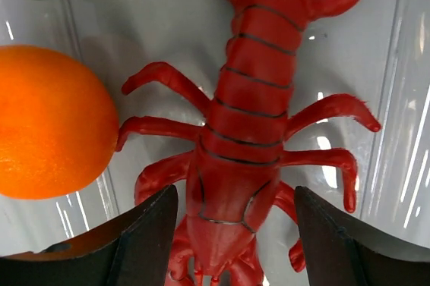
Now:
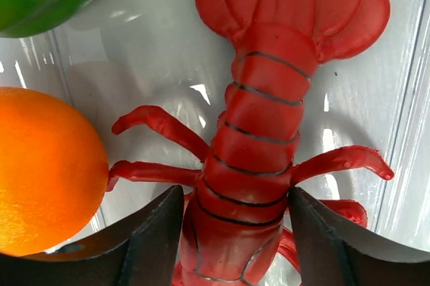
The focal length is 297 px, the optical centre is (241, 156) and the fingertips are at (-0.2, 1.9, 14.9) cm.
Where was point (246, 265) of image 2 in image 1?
[246, 206]
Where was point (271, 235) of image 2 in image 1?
[269, 177]
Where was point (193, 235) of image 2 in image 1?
[198, 179]
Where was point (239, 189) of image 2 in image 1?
[239, 129]
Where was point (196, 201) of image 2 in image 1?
[200, 146]
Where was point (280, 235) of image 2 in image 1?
[278, 185]
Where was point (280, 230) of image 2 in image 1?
[278, 178]
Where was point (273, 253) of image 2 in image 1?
[271, 197]
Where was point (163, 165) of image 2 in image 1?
[170, 120]
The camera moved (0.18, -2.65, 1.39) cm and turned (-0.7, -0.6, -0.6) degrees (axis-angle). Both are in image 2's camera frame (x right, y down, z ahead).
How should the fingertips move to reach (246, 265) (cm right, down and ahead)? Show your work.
In image 1: (246, 206)
Lens distortion: small
Corrected for the turn = (246, 206) rotated by (0.7, 0.6, 0.6) degrees = (249, 202)
Parallax in y = 202 - 265 = -63 px
Pixels from centre = 202 - 156 = 46 px
Depth = (focal length * move down - pixels from centre * move ahead) / parallax = (297 * (-2.65) - 46 * 1.39) / (-63) = (-787.05 - 63.94) / (-63) = -850.99 / (-63) = 13.5 cm
Right of the camera = (x - centre x) * depth / focal length = (246 - 241) * 13.5 / 297 = 0.2 cm
Down from the camera = (y - centre y) * depth / focal length = (265 - 156) * 13.5 / 297 = 5.0 cm
From the fingertips = (right, down, depth) - fingertips = (0.2, 5.0, 13.5) - (-0.2, 1.9, 14.9) = (0.4, 3.1, -1.4) cm
If I closed now, would that point be between the fingertips? maybe
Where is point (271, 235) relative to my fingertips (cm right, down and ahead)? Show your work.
In image 1: (269, 177)
Lens distortion: small
Corrected for the turn = (269, 177) rotated by (0.7, 0.6, 0.6) degrees = (272, 174)
Parallax in y = 174 - 235 = -61 px
Pixels from centre = 174 - 156 = 18 px
Depth = (focal length * move down - pixels from centre * move ahead) / parallax = (297 * (-2.65) - 18 * 1.39) / (-61) = (-787.05 - 25.02) / (-61) = -812.07 / (-61) = 13.3 cm
Right of the camera = (x - centre x) * depth / focal length = (271 - 241) * 13.3 / 297 = 1.3 cm
Down from the camera = (y - centre y) * depth / focal length = (235 - 156) * 13.3 / 297 = 3.5 cm
From the fingertips = (right, down, depth) - fingertips = (1.3, 3.5, 13.3) - (-0.2, 1.9, 14.9) = (1.5, 1.6, -1.6) cm
If I closed now, would that point be between the fingertips? yes
